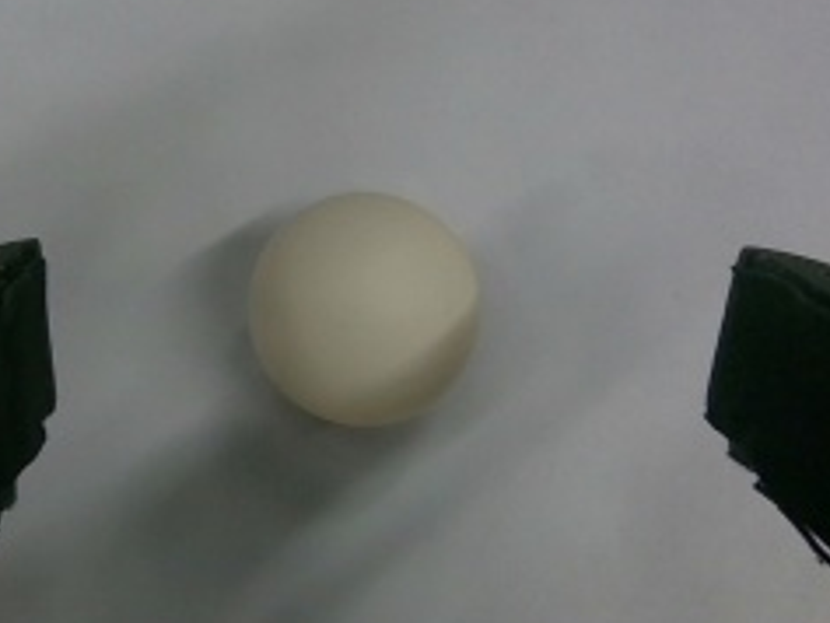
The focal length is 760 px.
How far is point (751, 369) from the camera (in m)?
0.085
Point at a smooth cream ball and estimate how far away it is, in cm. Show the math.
Position in the image: (365, 292)
Opposite edges: (364, 194), (364, 425)
Apparent span = 425 - 194 = 231 px
Actual span ~ 3.8 cm
Depth = focal length * actual span / apparent span = 760 * 3.8 / 231 = 12.5 cm
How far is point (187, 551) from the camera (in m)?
0.136
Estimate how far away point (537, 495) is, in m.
0.146
